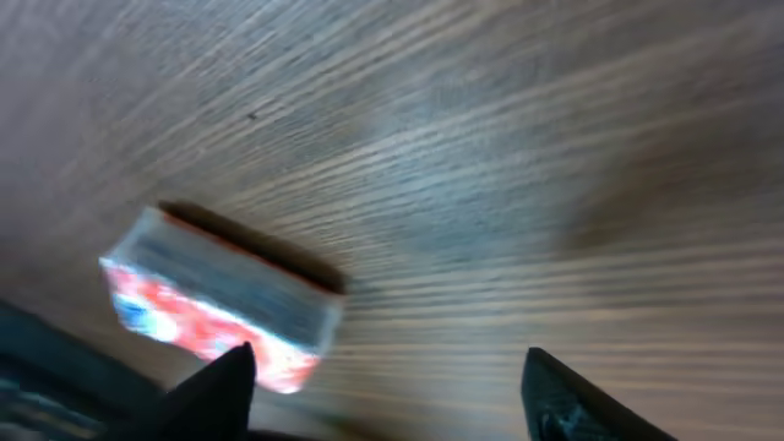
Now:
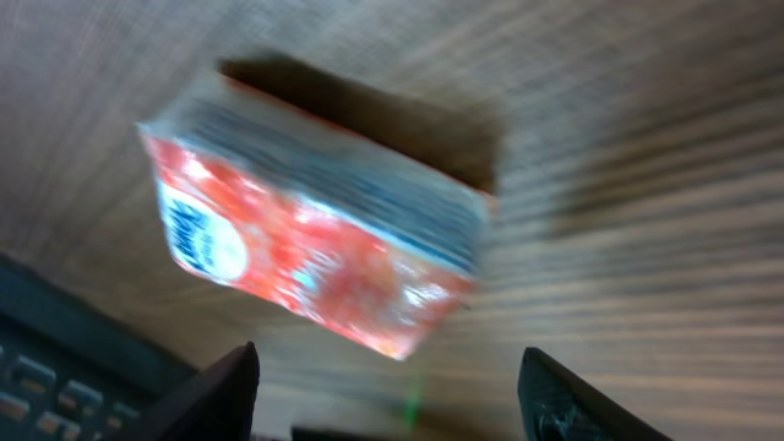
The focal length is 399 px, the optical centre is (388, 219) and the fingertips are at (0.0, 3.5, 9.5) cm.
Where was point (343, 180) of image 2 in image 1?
[237, 294]
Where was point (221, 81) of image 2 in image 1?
[159, 218]
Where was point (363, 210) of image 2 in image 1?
[248, 313]
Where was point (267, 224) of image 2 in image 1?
[187, 317]
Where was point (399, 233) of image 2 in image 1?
[270, 329]
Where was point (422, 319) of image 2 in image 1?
[293, 375]
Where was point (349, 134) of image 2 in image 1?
[245, 254]
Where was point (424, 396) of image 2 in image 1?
[336, 409]
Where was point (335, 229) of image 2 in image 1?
[230, 324]
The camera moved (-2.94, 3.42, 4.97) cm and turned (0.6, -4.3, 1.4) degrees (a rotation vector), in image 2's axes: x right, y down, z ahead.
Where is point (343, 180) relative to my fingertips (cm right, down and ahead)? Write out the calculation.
Match in image 1: (237, 294)
Lens distortion: small
Corrected for the turn = (237, 294) rotated by (-0.6, 4.3, -1.4) degrees = (272, 300)
Parallax in y = 300 − 180 = 120 px
Pixels from centre = 300 − 219 = 81 px
Depth = (focal length × move down − pixels from centre × move ahead) ÷ parallax = (399 × 3.42 − 81 × 4.97) ÷ 120 = (1364.58 − 402.57) ÷ 120 = 962.01 ÷ 120 = 8.0 cm
Right of the camera = (x − centre x) × depth ÷ focal length = (343 − 388) × 8.0 ÷ 399 = -0.9 cm
Down from the camera = (y − centre y) × depth ÷ focal length = (180 − 219) × 8.0 ÷ 399 = -0.8 cm
From the fingertips = (right, down, depth) − fingertips = (-0.9, -0.8, 8.0) − (0.0, 3.5, 9.5) = (-0.9, -4.3, -1.5) cm
Is that point where the fingertips would close? no
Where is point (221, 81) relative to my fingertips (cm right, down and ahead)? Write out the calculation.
Match in image 1: (159, 218)
Lens distortion: small
Corrected for the turn = (159, 218) rotated by (-0.6, 4.3, -1.4) degrees = (197, 227)
Parallax in y = 227 − 81 = 146 px
Pixels from centre = 227 − 219 = 8 px
Depth = (focal length × move down − pixels from centre × move ahead) ÷ parallax = (399 × 3.42 − 8 × 4.97) ÷ 146 = (1364.58 − 39.76) ÷ 146 = 1324.82 ÷ 146 = 9.1 cm
Right of the camera = (x − centre x) × depth ÷ focal length = (221 − 388) × 9.1 ÷ 399 = -3.8 cm
Down from the camera = (y − centre y) × depth ÷ focal length = (81 − 219) × 9.1 ÷ 399 = -3.1 cm
From the fingertips = (right, down, depth) − fingertips = (-3.8, -3.1, 9.1) − (0.0, 3.5, 9.5) = (-3.8, -6.6, -0.4) cm
Is that point where the fingertips would close? no
